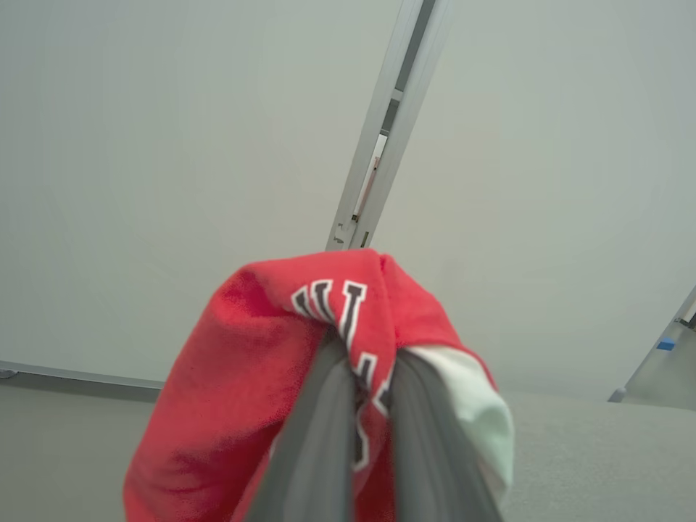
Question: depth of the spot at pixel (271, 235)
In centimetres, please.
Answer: 66.8 centimeters

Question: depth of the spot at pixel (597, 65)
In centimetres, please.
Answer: 64.1 centimeters

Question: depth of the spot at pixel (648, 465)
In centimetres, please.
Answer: 48.7 centimeters

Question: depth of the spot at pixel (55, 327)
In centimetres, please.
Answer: 65.7 centimeters

